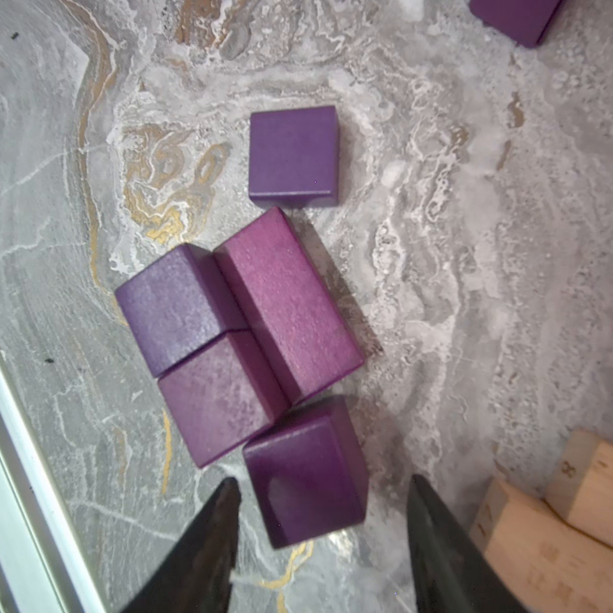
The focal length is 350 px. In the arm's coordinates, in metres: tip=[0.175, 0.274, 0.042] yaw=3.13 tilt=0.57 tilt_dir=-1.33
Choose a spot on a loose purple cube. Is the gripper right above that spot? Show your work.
Loose purple cube: pixel (305, 472)
Spot straight below the gripper: (321, 492)
Error right in the image ~ -0.005 m
Error up in the image ~ 0.005 m
Image right, in the arm's axes = (cos(yaw), sin(yaw)) = (cos(3.13), sin(3.13)) = (-1.000, 0.012)
Image up, in the arm's axes = (-sin(yaw), cos(yaw)) = (-0.012, -1.000)
Move = error right * image right + error up * image up = -0.005 * (-1.000, 0.012) + 0.005 * (-0.012, -1.000) = (0.005, -0.005) m
Goal = tip + move = (0.175, 0.274) + (0.005, -0.005) = (0.180, 0.269) m
Distance to move = sqrt(0.005**2 + (-0.005)**2) = 0.007 m
Lined up (within 0.02 m)? 0.007 < 0.02, so yes
